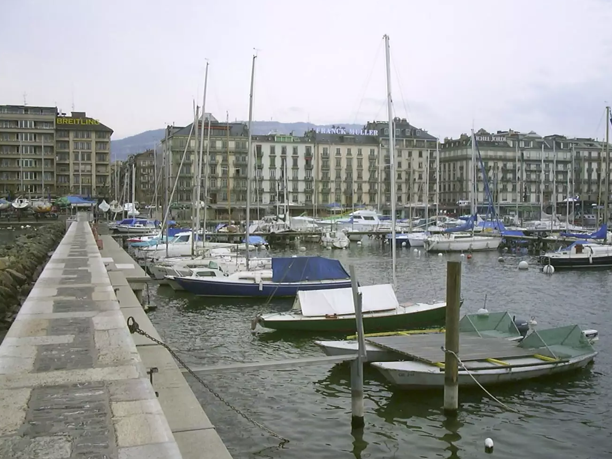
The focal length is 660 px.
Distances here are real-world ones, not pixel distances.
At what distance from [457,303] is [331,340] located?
7.53 meters

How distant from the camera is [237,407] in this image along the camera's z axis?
17.3 meters

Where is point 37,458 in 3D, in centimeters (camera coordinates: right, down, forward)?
(-284, 242, 706)

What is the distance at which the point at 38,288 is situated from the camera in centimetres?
1915

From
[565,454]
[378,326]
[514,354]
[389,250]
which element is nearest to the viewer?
[565,454]

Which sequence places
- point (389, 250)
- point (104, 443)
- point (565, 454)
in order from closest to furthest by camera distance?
1. point (104, 443)
2. point (565, 454)
3. point (389, 250)

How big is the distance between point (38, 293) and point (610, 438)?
15.0 m

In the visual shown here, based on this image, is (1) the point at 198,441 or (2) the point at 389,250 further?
(2) the point at 389,250

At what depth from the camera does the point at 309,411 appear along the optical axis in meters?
16.9

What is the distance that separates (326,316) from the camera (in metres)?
26.0

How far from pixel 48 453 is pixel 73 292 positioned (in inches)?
469

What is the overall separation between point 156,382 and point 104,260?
22.3 meters

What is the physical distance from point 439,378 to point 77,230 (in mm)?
51923

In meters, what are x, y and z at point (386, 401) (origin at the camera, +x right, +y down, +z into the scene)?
(2.13, 4.58, 17.46)

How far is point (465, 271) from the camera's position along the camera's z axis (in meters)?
52.0

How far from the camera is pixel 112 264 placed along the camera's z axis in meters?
31.8

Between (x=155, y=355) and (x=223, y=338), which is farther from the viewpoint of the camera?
(x=223, y=338)

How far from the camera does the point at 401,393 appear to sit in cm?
1783

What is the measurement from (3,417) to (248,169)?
3298 centimetres

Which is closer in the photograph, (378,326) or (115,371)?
(115,371)

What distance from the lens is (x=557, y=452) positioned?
14.4 m

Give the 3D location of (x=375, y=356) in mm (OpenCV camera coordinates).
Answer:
(2059, 3795, 19580)

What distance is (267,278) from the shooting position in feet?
119
